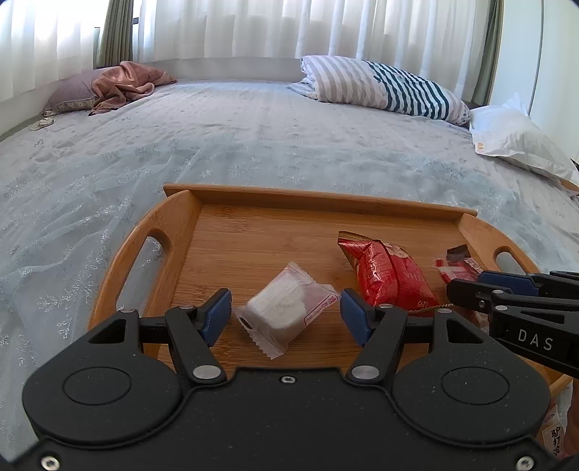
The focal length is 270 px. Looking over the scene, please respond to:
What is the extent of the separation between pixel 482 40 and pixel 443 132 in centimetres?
119.5

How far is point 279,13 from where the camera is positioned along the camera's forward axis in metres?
1.15

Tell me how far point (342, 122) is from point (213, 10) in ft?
3.76

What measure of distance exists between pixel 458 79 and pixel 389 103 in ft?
2.90

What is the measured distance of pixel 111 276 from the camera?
0.14 metres

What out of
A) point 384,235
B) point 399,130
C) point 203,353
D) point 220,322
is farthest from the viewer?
point 399,130

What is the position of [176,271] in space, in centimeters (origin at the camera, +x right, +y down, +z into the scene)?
(-8.3, 3.2, 18.7)

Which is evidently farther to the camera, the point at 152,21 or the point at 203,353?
the point at 152,21

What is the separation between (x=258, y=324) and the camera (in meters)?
0.14

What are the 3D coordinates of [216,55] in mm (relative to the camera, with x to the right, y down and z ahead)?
(-405, -980, 1269)

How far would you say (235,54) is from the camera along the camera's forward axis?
127.6cm

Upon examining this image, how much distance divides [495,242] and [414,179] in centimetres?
18.1

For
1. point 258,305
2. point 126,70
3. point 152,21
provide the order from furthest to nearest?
point 152,21
point 126,70
point 258,305

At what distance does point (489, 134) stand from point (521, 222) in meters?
0.75

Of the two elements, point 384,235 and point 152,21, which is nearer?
point 384,235

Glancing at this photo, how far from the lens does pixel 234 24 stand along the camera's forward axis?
116.6 cm

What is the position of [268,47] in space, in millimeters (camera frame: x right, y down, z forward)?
(-113, -1013, 1270)

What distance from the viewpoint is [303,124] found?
0.61 m

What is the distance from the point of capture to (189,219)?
0.23 meters

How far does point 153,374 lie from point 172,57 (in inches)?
66.98

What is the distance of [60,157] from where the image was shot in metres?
0.36

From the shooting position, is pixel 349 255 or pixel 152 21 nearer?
pixel 349 255

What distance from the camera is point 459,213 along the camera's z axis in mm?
294
